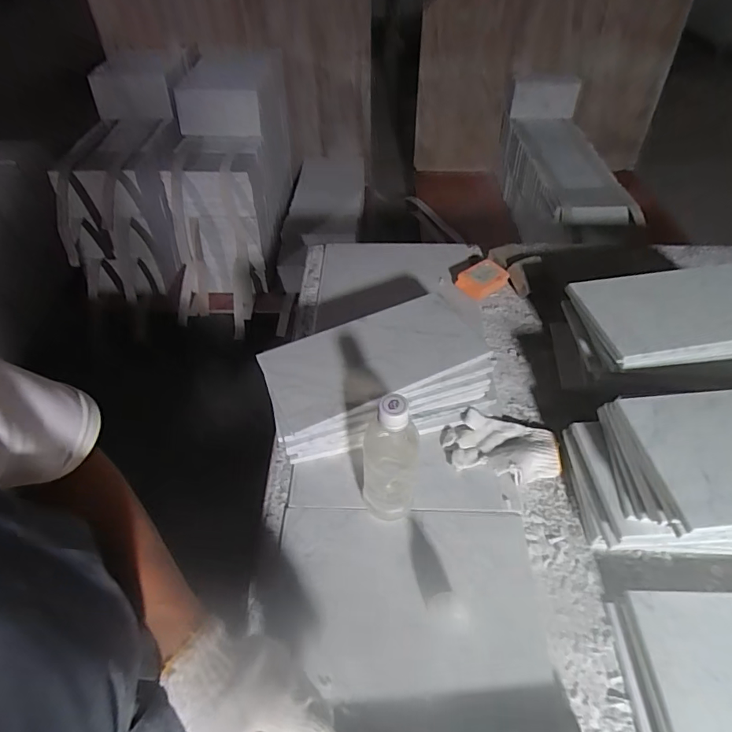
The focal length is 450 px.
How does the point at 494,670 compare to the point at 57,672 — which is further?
the point at 494,670

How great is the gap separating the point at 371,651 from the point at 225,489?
5.461ft

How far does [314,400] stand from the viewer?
23.81 inches

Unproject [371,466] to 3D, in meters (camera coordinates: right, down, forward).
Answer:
(0.006, 0.112, 0.507)

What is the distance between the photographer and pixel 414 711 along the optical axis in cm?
45.1

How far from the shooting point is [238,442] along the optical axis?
2.001 meters

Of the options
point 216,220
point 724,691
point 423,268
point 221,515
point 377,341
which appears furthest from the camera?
point 221,515

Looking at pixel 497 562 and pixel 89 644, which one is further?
pixel 497 562

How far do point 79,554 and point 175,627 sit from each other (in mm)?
124

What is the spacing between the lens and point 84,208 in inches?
67.51

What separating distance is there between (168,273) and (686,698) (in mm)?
1918

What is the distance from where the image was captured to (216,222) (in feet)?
5.609

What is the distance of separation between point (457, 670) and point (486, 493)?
20.7 centimetres

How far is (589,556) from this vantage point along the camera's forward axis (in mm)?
560

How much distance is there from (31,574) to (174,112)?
2120 mm

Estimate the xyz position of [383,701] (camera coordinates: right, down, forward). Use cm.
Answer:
(1.8, 33.8, 45.7)

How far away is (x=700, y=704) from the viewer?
441 mm

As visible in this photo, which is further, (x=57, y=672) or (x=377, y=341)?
(x=377, y=341)

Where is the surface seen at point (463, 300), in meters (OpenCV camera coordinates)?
(0.189, -0.128, 0.881)

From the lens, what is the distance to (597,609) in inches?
20.43

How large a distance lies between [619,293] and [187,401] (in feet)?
5.758

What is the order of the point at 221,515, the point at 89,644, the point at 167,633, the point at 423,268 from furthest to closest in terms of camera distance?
the point at 221,515 > the point at 423,268 > the point at 167,633 > the point at 89,644

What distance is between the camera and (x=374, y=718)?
445mm
